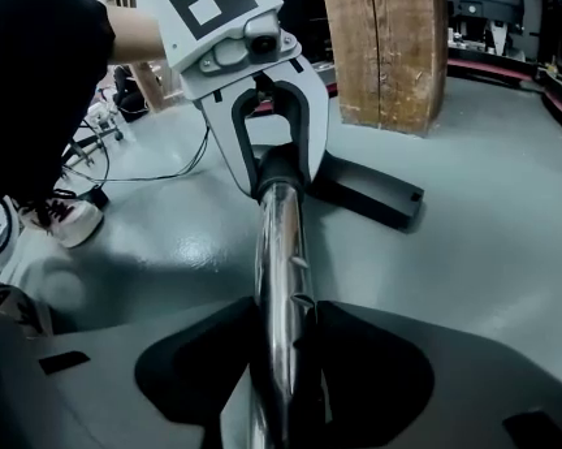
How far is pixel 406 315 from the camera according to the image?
12.1 centimetres

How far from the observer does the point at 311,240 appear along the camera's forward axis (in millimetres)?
184

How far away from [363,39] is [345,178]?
0.219m

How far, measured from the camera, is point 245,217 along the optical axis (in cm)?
22.4

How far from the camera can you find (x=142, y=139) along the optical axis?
677 mm

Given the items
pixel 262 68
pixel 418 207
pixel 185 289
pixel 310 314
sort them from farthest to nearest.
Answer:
1. pixel 185 289
2. pixel 418 207
3. pixel 262 68
4. pixel 310 314

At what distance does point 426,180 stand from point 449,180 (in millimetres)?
30

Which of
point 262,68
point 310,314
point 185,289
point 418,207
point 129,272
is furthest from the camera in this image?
point 129,272

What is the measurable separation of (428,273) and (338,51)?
32.1 cm

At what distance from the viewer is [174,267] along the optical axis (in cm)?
20.1

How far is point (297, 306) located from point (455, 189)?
0.703 feet

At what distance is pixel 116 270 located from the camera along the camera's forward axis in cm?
22.0

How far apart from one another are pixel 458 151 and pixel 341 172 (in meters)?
0.198

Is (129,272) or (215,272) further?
(129,272)

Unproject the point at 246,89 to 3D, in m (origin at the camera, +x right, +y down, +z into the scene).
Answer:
(-0.029, -0.109, 0.136)

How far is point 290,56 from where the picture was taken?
0.127 m

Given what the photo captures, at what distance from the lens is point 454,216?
0.154 meters

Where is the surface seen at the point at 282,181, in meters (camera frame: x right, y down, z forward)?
(0.001, -0.031, 0.139)

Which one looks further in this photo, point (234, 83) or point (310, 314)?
point (234, 83)

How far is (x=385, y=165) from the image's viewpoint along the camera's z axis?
0.732 feet

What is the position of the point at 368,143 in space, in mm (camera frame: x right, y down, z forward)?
(131, -118, 262)

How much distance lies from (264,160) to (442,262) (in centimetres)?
17.7

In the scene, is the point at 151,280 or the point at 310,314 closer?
the point at 310,314
